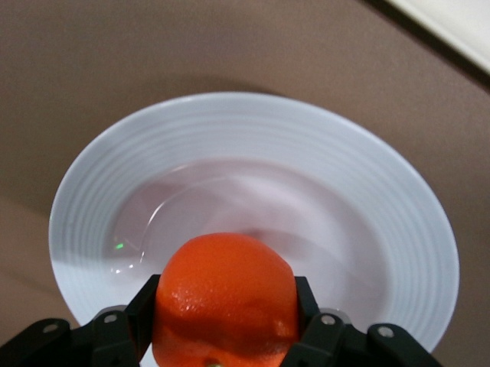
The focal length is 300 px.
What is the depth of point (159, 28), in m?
0.14
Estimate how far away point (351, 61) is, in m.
0.13
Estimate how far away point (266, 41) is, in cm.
13.4
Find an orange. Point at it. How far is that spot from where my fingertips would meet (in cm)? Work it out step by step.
Where the fingertips would meet: at (228, 298), depth ≈ 16.4 cm
Orange: at (225, 300), depth ≈ 11.6 cm
Forward = object depth - fingertip depth = 11.6 - 16.4 = -4.8 cm
Right of the fingertips ≈ 0.2 cm
Down from the fingertips ≈ -1.7 cm
Total distance = sqrt(forward^2 + right^2 + down^2) = sqrt((-4.8)^2 + 0.2^2 + (-1.7)^2) = 5.1 cm
